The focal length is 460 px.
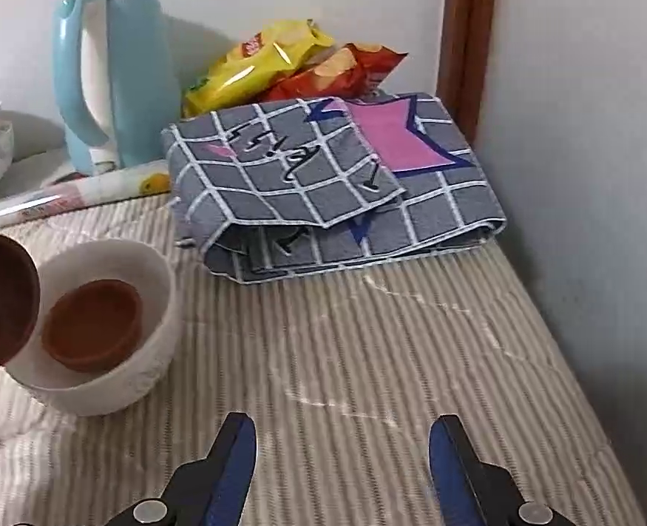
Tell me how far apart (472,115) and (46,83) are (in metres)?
0.594

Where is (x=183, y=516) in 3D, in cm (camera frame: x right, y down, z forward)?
(-2.7, 4.6, 7.2)

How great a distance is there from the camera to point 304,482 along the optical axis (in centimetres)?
22.3

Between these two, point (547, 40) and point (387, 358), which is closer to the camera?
point (387, 358)

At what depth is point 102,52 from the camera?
36.6cm

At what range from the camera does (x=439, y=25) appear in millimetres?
564

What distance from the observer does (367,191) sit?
0.370 metres

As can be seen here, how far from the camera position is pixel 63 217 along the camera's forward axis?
41.3 centimetres

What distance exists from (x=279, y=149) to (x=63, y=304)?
22.2 cm

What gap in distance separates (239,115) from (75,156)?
0.207 m

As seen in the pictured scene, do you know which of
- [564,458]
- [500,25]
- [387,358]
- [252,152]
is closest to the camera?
[564,458]

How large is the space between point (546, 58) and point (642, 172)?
181mm

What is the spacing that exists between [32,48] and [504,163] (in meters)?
0.644

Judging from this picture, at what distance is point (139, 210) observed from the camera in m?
0.417

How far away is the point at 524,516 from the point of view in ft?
0.225

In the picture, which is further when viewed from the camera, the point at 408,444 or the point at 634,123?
the point at 634,123

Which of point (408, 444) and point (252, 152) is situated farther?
point (252, 152)

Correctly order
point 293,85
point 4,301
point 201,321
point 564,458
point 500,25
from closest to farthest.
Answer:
point 4,301 < point 564,458 < point 201,321 < point 293,85 < point 500,25

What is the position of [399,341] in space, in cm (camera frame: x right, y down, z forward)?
(5.1, 5.2, 29.7)

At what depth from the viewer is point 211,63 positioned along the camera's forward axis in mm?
546

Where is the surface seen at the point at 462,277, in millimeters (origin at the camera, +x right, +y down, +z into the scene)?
(108, 10, 344)

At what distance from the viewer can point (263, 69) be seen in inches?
18.11

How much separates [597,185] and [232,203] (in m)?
0.333
